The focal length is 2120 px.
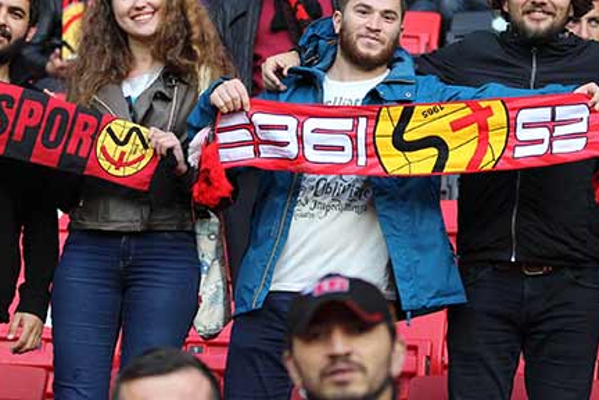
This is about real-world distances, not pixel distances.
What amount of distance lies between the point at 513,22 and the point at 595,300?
994mm

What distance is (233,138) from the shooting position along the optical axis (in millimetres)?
6893

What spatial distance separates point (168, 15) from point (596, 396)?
208cm

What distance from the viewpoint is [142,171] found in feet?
23.1

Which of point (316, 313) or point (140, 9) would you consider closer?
point (316, 313)

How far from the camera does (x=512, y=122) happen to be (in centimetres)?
689

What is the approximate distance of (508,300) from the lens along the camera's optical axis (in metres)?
6.86

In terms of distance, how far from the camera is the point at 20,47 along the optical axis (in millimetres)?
7345

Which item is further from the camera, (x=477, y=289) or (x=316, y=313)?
(x=477, y=289)

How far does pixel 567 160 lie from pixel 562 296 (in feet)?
1.44

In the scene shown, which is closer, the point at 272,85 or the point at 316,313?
the point at 316,313

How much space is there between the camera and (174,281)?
6.91 metres

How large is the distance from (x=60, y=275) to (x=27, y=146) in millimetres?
499

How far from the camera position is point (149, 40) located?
720 centimetres

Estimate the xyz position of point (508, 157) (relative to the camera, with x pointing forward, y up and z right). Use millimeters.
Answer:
(6882, 137, 677)

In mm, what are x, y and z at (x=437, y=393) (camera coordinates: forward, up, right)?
(7625, -695, 496)

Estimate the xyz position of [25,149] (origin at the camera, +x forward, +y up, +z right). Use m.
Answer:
(7.17, 0.17, -0.93)

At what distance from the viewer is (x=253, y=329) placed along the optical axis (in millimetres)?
6786

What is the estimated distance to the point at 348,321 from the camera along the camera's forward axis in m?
4.33

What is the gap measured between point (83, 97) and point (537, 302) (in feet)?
5.60

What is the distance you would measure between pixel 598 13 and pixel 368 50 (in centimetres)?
267
